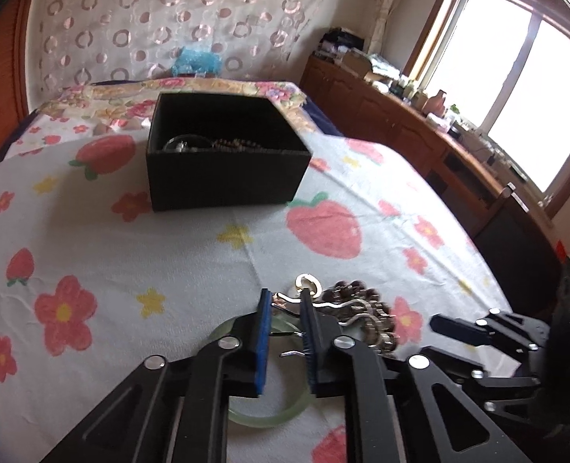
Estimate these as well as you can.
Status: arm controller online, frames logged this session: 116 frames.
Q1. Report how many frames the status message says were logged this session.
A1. The status message says 116 frames were logged this session.

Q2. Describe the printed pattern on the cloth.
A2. Strawberries, red flowers and yellow stars

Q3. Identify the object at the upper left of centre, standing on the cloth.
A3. A black open box

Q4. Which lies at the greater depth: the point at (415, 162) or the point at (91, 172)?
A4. Farther: the point at (415, 162)

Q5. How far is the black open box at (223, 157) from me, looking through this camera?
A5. Estimated at 6.4 in.

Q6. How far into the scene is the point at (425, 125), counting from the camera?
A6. 44.1 in, roughly.

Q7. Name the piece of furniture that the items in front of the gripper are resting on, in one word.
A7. Table

